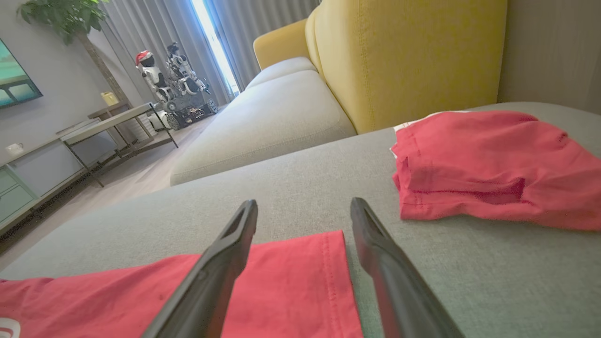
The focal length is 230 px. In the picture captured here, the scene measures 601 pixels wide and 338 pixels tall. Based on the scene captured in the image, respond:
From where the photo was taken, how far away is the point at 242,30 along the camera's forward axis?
3.142 meters

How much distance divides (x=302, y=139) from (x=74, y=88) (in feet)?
10.981

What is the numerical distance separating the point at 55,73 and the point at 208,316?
3674 mm

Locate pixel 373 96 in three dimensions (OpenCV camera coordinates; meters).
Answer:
(0.158, -0.201, 0.507)

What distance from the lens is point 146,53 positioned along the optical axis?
305.3cm

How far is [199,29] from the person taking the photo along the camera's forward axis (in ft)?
10.237

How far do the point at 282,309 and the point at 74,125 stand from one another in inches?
127.82

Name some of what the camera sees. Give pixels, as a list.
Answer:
- metal-framed side table [117,124]

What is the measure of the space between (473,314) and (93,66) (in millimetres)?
4112

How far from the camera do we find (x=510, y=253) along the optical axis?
15.9 centimetres

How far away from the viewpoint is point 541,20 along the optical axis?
36.6 cm

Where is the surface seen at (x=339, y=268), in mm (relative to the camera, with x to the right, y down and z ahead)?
(28, 58, 166)

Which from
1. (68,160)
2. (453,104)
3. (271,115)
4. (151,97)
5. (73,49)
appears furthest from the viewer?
(151,97)

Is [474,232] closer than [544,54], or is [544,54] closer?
[474,232]

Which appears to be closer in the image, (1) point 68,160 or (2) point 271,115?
(2) point 271,115

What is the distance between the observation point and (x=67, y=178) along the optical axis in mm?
1985

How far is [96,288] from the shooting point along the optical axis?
0.222m

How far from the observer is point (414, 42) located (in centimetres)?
43.7
